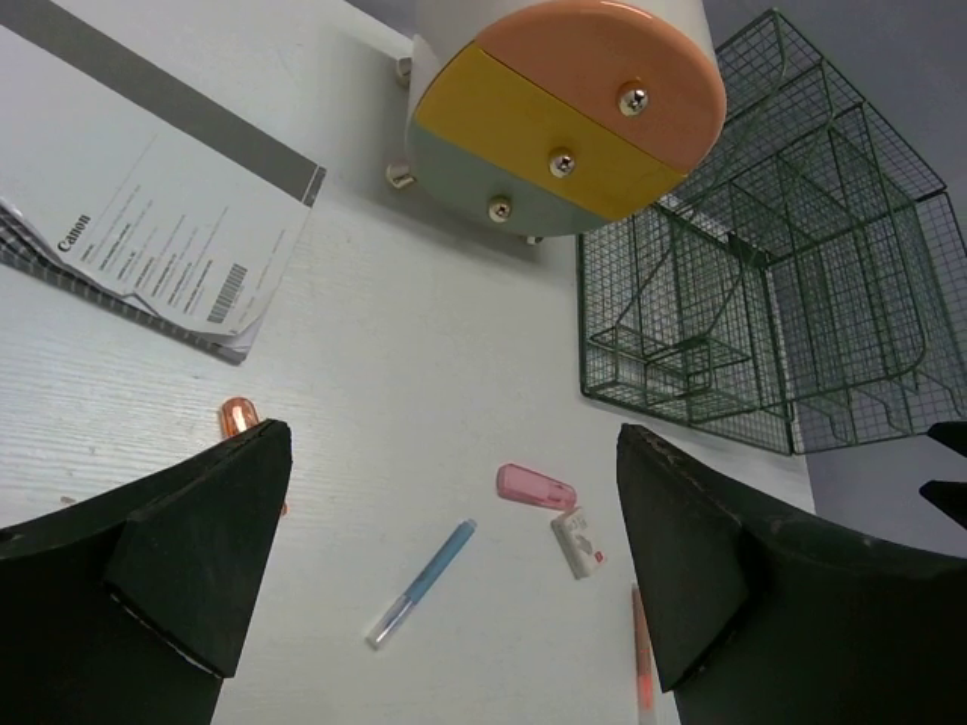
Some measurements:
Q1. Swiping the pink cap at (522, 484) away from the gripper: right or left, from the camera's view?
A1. right

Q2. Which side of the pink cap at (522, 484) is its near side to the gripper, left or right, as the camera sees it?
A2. left

